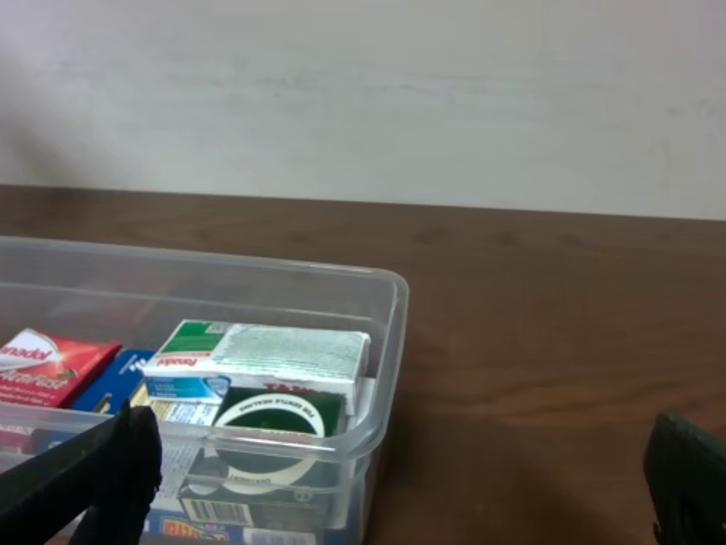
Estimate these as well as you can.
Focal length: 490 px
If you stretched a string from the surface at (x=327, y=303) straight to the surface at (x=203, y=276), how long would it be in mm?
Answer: 79mm or so.
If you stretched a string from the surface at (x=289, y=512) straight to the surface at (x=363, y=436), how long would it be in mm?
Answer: 63mm or so.
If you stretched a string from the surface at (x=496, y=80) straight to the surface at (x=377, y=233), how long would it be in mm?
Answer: 212mm or so.
